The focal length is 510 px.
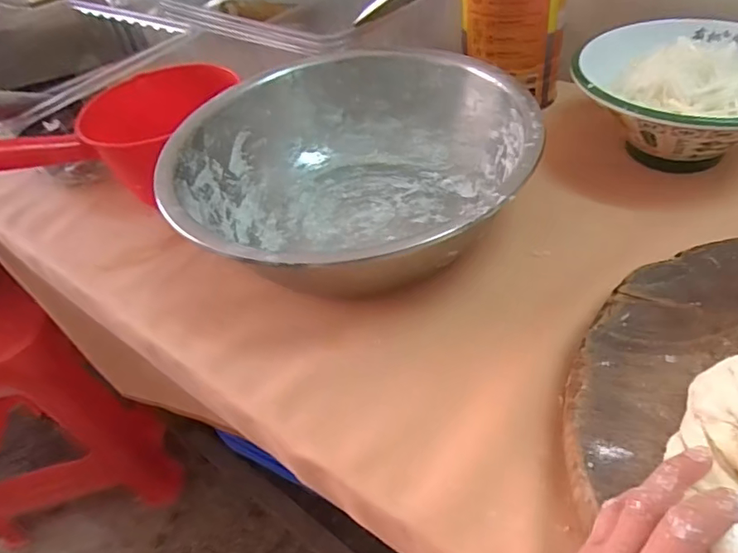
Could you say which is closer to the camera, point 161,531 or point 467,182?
point 467,182

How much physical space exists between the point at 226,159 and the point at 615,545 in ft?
1.62

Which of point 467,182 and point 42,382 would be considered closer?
point 467,182

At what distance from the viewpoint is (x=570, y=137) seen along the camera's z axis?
1.970 feet

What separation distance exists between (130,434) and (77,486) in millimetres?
162

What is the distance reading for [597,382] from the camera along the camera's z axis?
329 millimetres

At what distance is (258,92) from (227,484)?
33.89 inches

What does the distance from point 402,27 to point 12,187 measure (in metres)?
0.56

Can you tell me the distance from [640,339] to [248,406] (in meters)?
0.30

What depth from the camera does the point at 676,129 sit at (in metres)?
0.44

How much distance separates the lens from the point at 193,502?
1.13 metres

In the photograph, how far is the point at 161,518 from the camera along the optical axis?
3.712 ft

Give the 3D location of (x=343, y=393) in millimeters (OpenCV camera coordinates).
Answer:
(-19, 91, 401)

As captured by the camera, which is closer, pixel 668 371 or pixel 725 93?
pixel 668 371

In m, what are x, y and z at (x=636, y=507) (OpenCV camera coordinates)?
(0.131, 0.113, 0.241)

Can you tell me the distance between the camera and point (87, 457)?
42.87 inches

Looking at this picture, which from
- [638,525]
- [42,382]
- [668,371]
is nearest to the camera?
[638,525]

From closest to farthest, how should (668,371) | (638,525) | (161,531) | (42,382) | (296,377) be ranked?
(638,525)
(668,371)
(296,377)
(42,382)
(161,531)

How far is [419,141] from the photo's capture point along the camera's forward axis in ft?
2.00

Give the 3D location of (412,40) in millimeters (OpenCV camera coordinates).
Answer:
(65, -348, 755)

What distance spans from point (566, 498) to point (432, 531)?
0.289 feet

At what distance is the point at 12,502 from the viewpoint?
3.606 feet

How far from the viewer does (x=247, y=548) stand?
3.424 feet
